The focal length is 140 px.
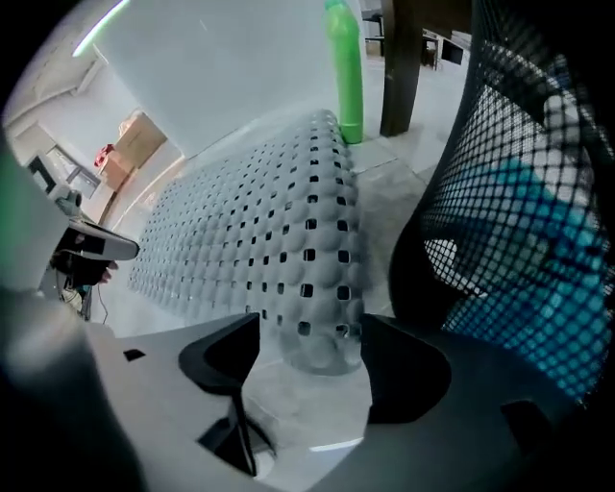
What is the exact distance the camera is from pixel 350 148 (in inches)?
8.37

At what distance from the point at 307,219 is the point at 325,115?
0.221 m

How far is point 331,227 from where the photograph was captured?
11.9 centimetres

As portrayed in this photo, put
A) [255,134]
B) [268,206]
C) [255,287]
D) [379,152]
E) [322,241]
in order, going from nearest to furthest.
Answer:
[322,241] → [255,287] → [268,206] → [379,152] → [255,134]

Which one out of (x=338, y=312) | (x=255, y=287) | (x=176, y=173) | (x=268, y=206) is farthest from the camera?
(x=176, y=173)

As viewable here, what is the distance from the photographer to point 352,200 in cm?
13.6

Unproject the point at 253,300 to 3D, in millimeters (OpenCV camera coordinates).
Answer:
(-56, 59, 149)

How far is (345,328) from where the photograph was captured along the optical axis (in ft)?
0.345

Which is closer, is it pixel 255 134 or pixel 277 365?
pixel 277 365

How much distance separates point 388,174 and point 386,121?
114 millimetres

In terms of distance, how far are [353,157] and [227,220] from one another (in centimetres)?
22.3

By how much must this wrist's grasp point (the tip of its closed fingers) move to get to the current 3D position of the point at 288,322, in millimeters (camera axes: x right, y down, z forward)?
(-7, 13, 11)

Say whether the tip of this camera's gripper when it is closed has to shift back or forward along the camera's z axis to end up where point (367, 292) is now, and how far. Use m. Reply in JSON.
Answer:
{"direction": "forward", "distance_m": 0.027}

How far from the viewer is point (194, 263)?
0.198 meters

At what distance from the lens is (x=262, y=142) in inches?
11.10

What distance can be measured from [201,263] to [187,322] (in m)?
0.090

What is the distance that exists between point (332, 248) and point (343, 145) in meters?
0.176

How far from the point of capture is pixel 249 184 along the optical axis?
0.220m

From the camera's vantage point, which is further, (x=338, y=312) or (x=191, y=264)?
(x=191, y=264)

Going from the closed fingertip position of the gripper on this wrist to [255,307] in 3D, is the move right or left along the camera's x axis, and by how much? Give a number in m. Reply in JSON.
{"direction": "left", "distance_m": 0.046}

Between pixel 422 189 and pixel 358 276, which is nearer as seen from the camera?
pixel 358 276

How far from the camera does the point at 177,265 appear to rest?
20.9 cm

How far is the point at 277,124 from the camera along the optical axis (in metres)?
0.315

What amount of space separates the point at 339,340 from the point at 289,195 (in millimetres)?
147

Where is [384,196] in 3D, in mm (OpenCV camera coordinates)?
(103, -65, 167)

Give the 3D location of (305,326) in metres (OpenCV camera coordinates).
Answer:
(0.000, 0.059, 0.100)

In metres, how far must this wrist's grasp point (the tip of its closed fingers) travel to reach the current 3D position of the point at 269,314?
0.037
